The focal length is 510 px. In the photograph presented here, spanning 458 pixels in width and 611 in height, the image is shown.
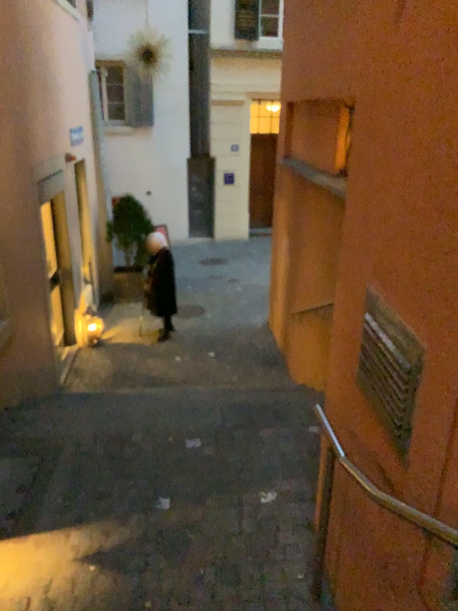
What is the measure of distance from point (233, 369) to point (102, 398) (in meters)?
1.19

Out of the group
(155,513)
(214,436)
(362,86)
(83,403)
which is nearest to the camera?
(362,86)

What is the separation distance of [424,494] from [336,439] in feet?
2.87

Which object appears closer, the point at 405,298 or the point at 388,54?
the point at 405,298

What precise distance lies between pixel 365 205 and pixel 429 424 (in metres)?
0.84

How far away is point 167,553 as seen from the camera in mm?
2512

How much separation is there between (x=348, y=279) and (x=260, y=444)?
175cm

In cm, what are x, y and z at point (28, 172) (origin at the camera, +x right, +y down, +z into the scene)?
(-183, -116, 471)

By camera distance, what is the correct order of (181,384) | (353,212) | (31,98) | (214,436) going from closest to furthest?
1. (353,212)
2. (214,436)
3. (181,384)
4. (31,98)

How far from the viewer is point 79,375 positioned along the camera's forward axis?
454cm

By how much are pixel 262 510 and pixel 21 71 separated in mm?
4129

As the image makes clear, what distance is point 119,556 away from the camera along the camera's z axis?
2.50 metres

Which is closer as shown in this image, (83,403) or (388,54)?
(388,54)

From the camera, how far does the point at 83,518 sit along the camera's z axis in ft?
9.05

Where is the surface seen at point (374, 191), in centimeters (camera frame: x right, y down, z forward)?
(50, -36, 174)

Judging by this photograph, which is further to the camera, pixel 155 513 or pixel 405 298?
pixel 155 513

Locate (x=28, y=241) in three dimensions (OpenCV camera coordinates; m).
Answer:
(-1.81, -0.52, 4.66)

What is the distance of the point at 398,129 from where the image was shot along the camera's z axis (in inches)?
60.0

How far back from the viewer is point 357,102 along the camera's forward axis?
6.09 feet

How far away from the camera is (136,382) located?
4379 millimetres

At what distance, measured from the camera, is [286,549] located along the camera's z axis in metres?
2.55

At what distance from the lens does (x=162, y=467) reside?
318 centimetres

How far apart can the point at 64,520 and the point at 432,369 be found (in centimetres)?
224
